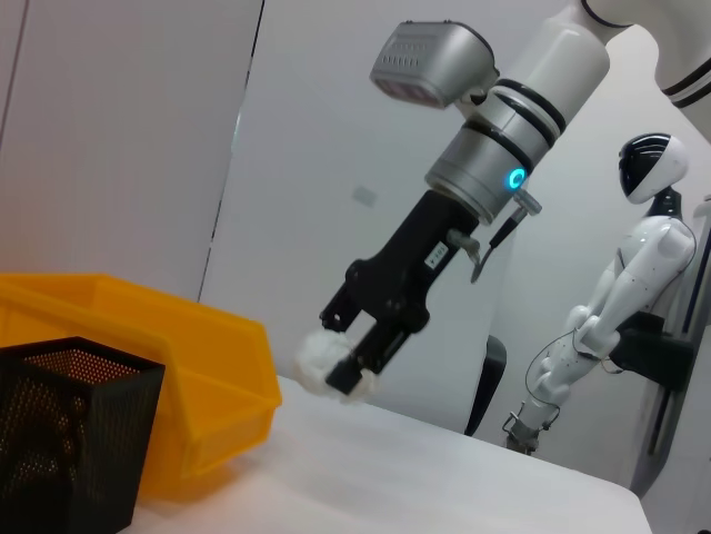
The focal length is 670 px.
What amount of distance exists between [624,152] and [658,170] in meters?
0.116

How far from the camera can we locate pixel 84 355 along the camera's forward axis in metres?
0.454

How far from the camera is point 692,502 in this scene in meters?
1.850

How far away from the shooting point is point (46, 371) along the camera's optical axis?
14.94 inches

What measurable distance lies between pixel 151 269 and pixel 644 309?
1540mm

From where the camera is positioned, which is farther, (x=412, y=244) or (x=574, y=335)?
(x=574, y=335)

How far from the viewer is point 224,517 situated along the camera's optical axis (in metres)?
0.491

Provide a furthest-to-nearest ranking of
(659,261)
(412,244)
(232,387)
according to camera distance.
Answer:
(659,261) → (232,387) → (412,244)

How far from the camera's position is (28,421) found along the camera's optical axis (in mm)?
384

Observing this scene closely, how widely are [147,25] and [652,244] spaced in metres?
1.532

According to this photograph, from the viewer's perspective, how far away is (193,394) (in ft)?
1.976

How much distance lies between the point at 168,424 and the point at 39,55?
1.067 ft

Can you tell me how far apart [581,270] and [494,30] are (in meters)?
1.679

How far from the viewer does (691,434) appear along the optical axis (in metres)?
1.853

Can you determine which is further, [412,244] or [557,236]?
[557,236]

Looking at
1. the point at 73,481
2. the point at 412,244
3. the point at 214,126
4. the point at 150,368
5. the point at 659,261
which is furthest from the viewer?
the point at 659,261

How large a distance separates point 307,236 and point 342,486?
39.9cm

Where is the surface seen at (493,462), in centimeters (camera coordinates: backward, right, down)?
(-75.7, 16.2, 21.4)

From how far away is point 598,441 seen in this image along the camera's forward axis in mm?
2366

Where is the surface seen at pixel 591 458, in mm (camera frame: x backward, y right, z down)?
(-2372, 844, 658)

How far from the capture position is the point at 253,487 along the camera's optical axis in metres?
0.550

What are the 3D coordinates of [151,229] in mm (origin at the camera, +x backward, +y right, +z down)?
(-786, -228, -46)
